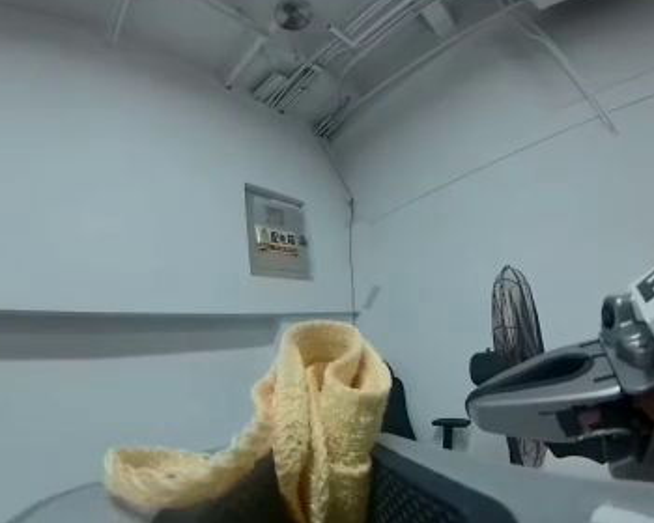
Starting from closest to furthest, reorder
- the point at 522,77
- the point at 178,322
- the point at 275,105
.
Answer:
the point at 178,322 < the point at 522,77 < the point at 275,105

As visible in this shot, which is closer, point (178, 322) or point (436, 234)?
point (178, 322)

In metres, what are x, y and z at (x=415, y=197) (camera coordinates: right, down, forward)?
(0.582, -0.434, 1.820)

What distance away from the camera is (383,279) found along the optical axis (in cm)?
189.4

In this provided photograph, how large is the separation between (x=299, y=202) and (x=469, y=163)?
109.1cm

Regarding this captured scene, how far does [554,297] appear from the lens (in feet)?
3.912

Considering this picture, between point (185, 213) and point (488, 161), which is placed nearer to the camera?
point (185, 213)

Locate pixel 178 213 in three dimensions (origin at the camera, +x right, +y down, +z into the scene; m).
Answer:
(-0.668, -0.227, 1.198)

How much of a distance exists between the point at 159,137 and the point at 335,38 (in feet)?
3.975

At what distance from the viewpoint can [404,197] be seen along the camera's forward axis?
6.152ft

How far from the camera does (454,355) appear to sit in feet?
4.889

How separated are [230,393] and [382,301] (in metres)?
1.121

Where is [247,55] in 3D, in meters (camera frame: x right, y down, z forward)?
(-0.471, -1.259, 1.508)

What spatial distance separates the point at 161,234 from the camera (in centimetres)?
111.1

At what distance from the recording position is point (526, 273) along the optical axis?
1.307 metres

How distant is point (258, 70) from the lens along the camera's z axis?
67.55 inches

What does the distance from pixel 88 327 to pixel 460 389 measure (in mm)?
1854

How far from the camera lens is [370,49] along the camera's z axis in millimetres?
1700

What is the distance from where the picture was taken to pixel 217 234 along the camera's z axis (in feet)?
4.329

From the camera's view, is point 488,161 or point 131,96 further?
point 488,161

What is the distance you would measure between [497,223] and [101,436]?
2.117 metres

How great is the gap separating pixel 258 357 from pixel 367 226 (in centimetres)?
118.4

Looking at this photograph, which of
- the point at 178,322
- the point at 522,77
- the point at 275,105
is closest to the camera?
the point at 178,322
